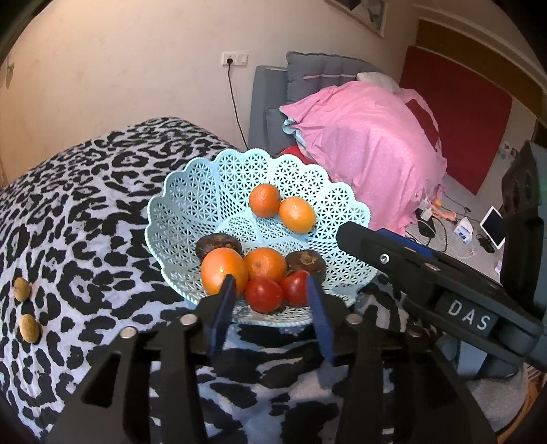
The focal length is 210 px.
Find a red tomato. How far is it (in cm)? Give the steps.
Position in the image: (263, 293)
Endpoints: (245, 289), (282, 301)
Apparent span = √((282 - 245)² + (301 - 289)²) = 39 px
Real span ≈ 2.8 cm
Distance from the camera = focal length · real span / apparent span = 210 · 2.8 / 39 = 15.1 cm
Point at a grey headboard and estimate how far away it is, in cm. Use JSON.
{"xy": [308, 73], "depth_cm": 108.7}
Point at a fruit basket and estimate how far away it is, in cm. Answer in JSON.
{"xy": [204, 199], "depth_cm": 23.2}
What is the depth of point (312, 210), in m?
0.23
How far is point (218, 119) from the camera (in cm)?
120.5
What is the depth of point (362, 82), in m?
1.12
